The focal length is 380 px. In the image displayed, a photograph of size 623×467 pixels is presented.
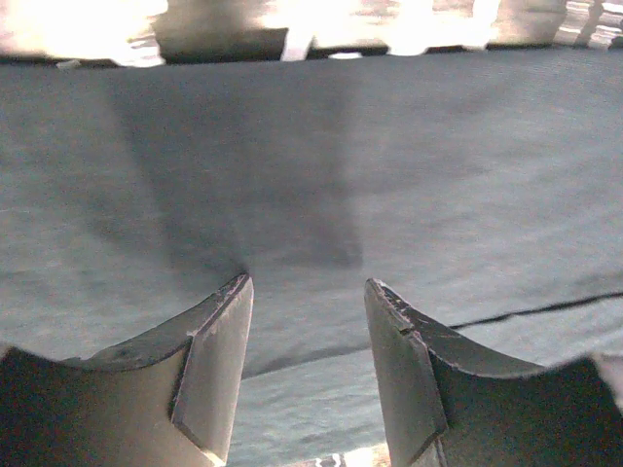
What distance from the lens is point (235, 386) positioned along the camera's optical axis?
0.394ft

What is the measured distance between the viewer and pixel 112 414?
0.173 feet

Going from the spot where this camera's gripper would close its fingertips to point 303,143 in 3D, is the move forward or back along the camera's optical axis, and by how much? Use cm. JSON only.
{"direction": "back", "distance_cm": 2.2}

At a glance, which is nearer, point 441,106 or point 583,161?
point 441,106

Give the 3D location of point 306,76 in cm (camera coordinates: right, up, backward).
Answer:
(-0.2, 4.9, -11.5)

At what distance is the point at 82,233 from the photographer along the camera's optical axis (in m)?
0.125

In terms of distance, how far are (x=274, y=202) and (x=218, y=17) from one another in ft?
0.198

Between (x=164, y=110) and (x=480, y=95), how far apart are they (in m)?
0.106

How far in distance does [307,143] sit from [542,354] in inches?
9.47

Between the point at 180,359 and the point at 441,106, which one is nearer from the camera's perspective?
the point at 180,359

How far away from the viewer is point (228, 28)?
102 mm

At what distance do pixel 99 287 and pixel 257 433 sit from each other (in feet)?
0.463

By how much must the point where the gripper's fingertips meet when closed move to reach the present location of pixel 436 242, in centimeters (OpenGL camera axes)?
(5.7, 1.7, -1.9)

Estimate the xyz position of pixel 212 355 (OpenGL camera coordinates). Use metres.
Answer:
(-0.024, -0.029, -0.092)

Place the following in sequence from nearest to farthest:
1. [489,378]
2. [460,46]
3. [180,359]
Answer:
[489,378], [180,359], [460,46]

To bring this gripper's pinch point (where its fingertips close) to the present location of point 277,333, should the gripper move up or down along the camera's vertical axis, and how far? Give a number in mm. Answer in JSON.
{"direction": "down", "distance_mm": 26}

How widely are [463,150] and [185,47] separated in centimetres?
10.3

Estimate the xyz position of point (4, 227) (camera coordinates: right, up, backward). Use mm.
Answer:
(-97, 3, -118)

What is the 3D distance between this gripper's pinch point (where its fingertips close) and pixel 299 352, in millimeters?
58

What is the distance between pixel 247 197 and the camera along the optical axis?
0.134m

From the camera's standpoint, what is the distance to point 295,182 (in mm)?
135

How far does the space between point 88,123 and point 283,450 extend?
23.0cm

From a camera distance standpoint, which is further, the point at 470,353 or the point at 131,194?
the point at 131,194

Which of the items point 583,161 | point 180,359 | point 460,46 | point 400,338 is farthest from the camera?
point 583,161

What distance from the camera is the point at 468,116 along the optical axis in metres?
0.137

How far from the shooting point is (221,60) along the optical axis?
4.19 inches

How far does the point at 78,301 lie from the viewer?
141 mm
